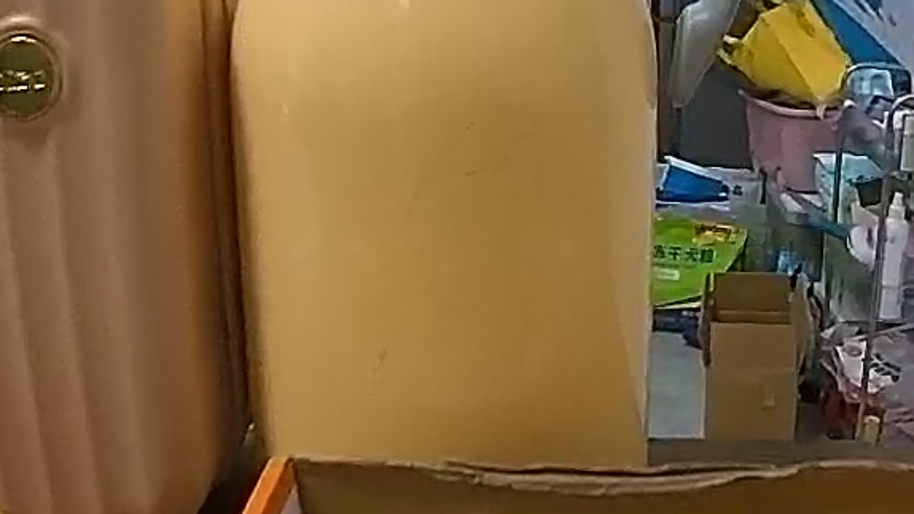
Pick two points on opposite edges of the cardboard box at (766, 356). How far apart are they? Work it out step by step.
Physical size ≈ 17.7 cm
Endpoints: (704, 355), (802, 357)
Apparent size = √((802 − 704)² + (357 − 355)²) = 98 px
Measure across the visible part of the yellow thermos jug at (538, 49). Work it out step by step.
Physical size ≈ 15.0 cm
Endpoints: (234, 23), (708, 64)
Apparent size = √((708 − 234)² + (64 − 23)²) = 476 px
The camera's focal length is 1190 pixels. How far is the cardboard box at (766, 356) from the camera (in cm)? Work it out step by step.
Depth = focal length × physical size / apparent size = 1190 × 17.7 / 98 = 214.9 cm
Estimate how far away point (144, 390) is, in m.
0.364
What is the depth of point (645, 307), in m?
0.403
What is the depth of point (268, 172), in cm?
35.3
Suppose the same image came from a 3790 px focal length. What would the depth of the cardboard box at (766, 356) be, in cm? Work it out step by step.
Depth = focal length × physical size / apparent size = 3790 × 17.7 / 98 = 684.5 cm
